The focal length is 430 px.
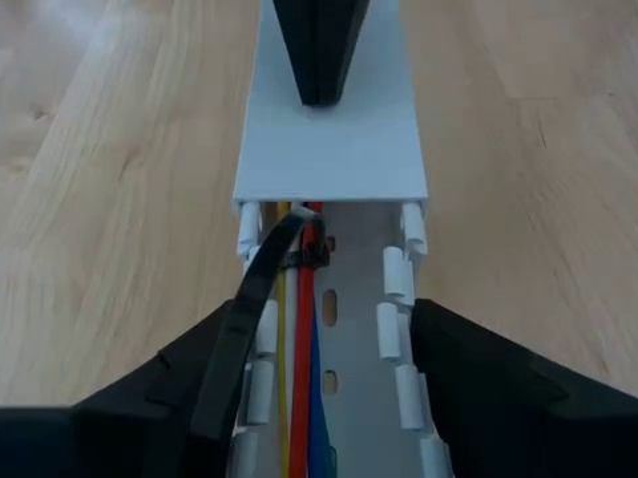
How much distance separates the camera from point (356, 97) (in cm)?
12.5

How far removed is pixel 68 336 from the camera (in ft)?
0.45

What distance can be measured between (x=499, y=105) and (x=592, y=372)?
11.8cm

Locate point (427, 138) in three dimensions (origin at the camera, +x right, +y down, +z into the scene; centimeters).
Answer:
(4.6, -4.3, 18.6)

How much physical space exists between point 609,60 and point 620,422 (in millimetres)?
217

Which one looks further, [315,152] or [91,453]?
[315,152]

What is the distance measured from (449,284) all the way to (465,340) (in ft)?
0.22

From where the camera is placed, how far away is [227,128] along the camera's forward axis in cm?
19.2

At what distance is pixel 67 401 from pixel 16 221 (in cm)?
8.2

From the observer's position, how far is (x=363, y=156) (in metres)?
0.11

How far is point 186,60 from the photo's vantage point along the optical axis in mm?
221

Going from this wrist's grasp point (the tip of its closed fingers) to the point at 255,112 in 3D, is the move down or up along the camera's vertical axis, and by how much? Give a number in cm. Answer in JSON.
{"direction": "up", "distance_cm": 5.6}

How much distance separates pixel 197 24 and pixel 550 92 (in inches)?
7.32

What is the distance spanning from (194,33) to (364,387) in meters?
0.21

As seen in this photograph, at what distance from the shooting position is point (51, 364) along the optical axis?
0.435 ft

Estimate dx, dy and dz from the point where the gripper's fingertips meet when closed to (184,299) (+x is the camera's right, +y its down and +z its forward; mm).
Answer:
(-50, 1, 35)

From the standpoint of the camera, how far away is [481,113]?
0.19 m

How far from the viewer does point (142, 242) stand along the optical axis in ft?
0.52

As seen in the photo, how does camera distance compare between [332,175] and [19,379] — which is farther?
[19,379]

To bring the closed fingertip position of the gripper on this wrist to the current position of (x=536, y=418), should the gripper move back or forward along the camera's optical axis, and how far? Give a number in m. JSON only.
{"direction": "back", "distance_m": 0.048}

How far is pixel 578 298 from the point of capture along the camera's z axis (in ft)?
0.46

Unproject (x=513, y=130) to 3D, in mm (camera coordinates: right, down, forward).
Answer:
(82, -46, 186)

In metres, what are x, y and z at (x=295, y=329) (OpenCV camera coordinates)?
(-0.007, 0.025, 0.120)

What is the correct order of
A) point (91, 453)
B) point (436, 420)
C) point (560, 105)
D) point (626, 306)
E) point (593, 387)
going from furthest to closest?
point (560, 105) → point (626, 306) → point (436, 420) → point (593, 387) → point (91, 453)

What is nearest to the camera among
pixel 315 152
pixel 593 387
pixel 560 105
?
pixel 593 387

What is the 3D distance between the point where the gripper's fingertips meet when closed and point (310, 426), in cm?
3.2
